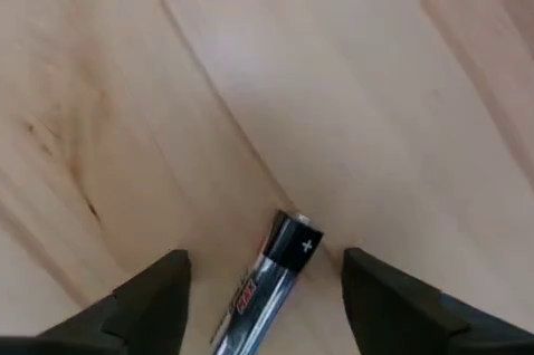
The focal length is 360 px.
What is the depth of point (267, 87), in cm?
9.7
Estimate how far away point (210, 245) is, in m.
0.10
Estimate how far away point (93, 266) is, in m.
0.10
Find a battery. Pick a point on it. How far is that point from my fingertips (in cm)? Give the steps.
Where the fingertips would meet: pixel (263, 263), depth ≈ 10.9 cm
Battery: pixel (292, 243), depth ≈ 9.6 cm
Ahead = object depth − fingertip depth = 9.6 − 10.9 = -1.3 cm
Right of the fingertips ≈ 0.6 cm
Down from the fingertips ≈ -0.7 cm
Straight-line distance = √(ahead² + right² + down²) = √((-1.3)² + 0.6² + (-0.7)²) = 1.6 cm
